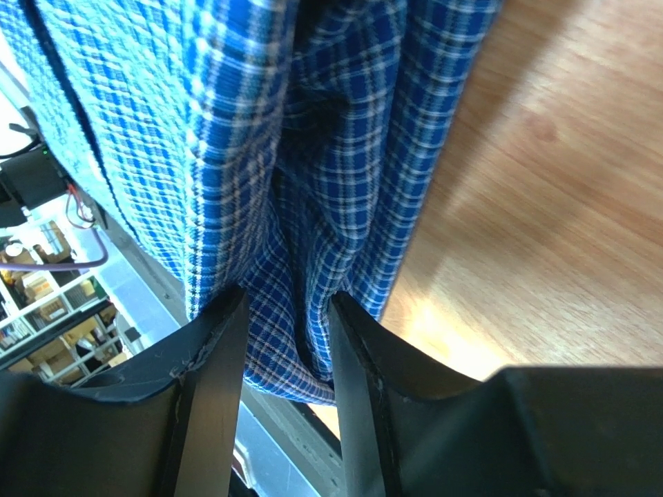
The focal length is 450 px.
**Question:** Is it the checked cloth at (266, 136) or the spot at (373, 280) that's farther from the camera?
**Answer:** spot at (373, 280)

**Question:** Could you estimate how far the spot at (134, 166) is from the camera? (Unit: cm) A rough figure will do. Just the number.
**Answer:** 16

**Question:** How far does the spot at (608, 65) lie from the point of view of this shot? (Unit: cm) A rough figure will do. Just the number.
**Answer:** 8

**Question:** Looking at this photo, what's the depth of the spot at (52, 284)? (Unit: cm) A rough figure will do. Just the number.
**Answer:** 389

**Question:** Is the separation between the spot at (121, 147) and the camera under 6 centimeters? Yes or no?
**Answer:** No.

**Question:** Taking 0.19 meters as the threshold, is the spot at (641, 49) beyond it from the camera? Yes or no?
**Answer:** No.

